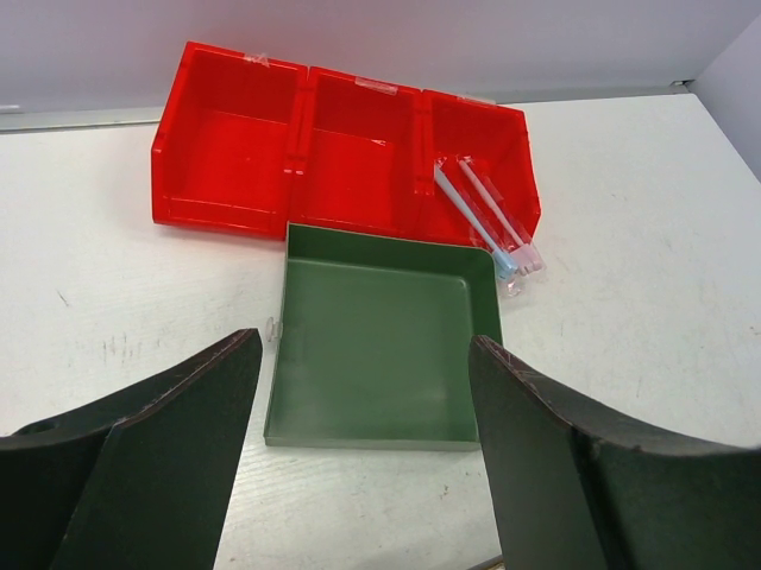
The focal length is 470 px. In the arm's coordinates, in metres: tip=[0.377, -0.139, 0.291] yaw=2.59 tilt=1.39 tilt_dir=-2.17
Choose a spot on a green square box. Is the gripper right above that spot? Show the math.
Green square box: pixel (384, 314)
Spot straight below the gripper: (298, 464)
Error right in the image ≈ 0.070 m
Error up in the image ≈ 0.143 m
Image right, in the arm's axes = (cos(yaw), sin(yaw)) = (cos(2.59), sin(2.59)) = (-0.852, 0.524)
Image up, in the arm's axes = (-sin(yaw), cos(yaw)) = (-0.524, -0.852)
Move = error right × image right + error up × image up = 0.070 × (-0.852, 0.524) + 0.143 × (-0.524, -0.852) = (-0.135, -0.085) m
Goal = tip + move = (0.377, -0.139) + (-0.135, -0.085) = (0.242, -0.224) m
Distance to move = √((-0.135)² + (-0.085)²) = 0.160 m
Lined up (within 0.02 m)? 0.160 ≥ 0.02, so no
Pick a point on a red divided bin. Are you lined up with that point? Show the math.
Red divided bin: pixel (265, 143)
Spot straight below the gripper: (298, 464)
Error right in the image ≈ -0.068 m
Error up in the image ≈ 0.328 m
Image right, in the arm's axes = (cos(yaw), sin(yaw)) = (cos(2.59), sin(2.59)) = (-0.852, 0.524)
Image up, in the arm's axes = (-sin(yaw), cos(yaw)) = (-0.524, -0.852)
Move = error right × image right + error up × image up = -0.068 × (-0.852, 0.524) + 0.328 × (-0.524, -0.852) = (-0.114, -0.315) m
Goal = tip + move = (0.377, -0.139) + (-0.114, -0.315) = (0.263, -0.454) m
Distance to move = √((-0.114)² + (-0.315)²) = 0.335 m
Lined up (within 0.02 m)? 0.335 ≥ 0.02, so no
